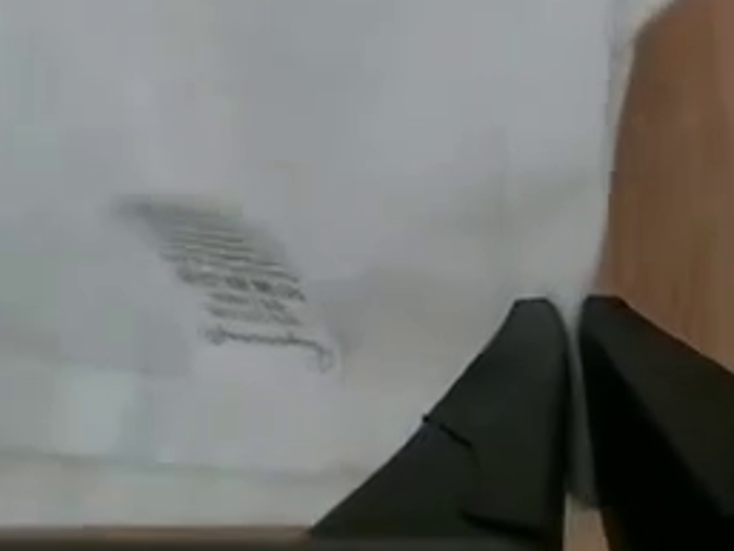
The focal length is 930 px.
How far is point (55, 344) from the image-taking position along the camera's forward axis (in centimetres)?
15.5

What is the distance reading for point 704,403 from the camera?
0.243ft

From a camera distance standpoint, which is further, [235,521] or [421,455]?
[235,521]

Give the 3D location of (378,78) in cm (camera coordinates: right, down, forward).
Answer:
(0.2, -3.4, 15.6)

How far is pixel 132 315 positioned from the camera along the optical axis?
15.5cm

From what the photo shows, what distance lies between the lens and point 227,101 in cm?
15.6

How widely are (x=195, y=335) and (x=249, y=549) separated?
120 millimetres

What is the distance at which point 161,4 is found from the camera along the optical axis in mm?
158

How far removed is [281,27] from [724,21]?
81 mm

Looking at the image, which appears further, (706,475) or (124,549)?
(706,475)

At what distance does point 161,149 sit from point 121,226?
0.014 metres

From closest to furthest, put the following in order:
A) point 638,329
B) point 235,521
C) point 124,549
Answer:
point 124,549 < point 638,329 < point 235,521

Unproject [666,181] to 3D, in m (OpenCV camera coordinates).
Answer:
(0.053, -0.017, 0.158)

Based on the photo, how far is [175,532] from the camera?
0.153m

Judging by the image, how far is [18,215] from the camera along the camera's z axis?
0.509 ft

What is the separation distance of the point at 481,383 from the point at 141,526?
88 mm

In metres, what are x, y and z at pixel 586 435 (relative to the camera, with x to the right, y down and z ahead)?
(0.024, 0.017, 0.099)

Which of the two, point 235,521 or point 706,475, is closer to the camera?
point 706,475

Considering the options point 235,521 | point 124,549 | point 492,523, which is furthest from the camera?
point 235,521

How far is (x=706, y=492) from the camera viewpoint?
62 millimetres

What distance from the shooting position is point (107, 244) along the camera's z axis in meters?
0.155

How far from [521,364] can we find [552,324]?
0.012 meters

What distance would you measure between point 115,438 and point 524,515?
0.106 m
